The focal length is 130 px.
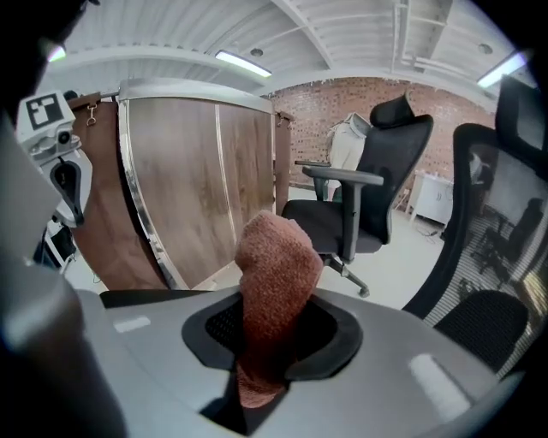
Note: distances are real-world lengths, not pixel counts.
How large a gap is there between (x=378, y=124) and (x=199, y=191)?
1001 millimetres

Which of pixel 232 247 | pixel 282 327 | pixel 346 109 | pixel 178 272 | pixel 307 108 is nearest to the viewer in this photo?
pixel 282 327

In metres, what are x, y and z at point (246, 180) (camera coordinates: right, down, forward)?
(-0.158, -0.215, 0.664)

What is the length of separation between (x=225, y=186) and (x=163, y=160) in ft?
0.951

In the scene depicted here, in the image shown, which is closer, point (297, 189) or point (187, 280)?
point (187, 280)

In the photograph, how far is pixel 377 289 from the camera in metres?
0.695

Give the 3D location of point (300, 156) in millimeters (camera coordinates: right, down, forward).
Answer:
(541, -1449, 2672)

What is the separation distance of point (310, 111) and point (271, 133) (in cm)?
236.7

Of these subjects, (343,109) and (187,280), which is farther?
(343,109)

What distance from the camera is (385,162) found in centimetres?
47.3

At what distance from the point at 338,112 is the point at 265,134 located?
7.621ft

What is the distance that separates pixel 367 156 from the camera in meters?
0.624

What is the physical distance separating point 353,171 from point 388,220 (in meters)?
0.311

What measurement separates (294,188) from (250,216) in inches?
96.21

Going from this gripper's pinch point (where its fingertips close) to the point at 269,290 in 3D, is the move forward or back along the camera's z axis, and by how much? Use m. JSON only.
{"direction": "back", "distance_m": 0.040}

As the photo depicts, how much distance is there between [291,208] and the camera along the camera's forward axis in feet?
2.569

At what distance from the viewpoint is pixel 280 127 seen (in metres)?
0.743

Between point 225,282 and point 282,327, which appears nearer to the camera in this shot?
point 282,327

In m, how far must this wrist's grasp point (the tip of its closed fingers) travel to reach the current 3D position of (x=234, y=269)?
0.910

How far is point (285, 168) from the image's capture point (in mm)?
944

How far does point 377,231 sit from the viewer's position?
0.490m

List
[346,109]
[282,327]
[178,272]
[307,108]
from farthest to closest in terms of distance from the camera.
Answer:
[307,108] > [346,109] > [178,272] > [282,327]

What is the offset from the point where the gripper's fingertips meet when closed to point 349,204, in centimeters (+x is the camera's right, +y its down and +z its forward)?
(23.1, -10.5, 25.2)

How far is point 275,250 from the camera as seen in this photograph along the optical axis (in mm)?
74

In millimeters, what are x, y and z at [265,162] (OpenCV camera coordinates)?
(-60, -350, 736)

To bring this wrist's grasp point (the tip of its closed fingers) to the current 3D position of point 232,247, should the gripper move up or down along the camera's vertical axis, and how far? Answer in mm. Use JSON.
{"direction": "down", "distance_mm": 103}

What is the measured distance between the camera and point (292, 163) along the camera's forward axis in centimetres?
286.8
